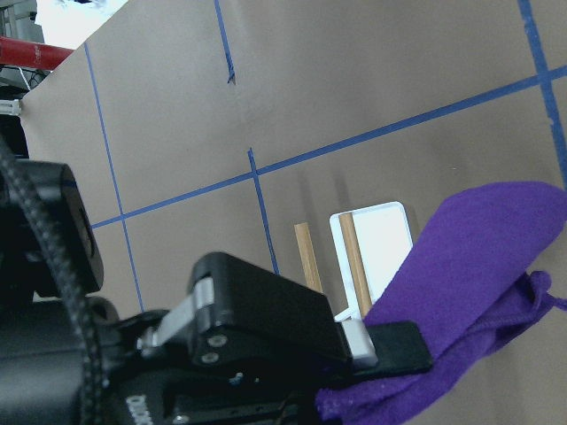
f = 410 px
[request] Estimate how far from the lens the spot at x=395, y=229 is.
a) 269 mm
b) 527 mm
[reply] b
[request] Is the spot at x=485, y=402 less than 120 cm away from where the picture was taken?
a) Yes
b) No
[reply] a
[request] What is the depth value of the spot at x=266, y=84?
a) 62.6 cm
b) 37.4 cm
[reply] a
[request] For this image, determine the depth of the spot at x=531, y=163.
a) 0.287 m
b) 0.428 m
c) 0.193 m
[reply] b
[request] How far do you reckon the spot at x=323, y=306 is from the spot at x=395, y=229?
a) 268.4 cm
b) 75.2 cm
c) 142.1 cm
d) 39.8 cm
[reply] d
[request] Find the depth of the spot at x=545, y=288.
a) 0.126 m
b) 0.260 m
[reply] b
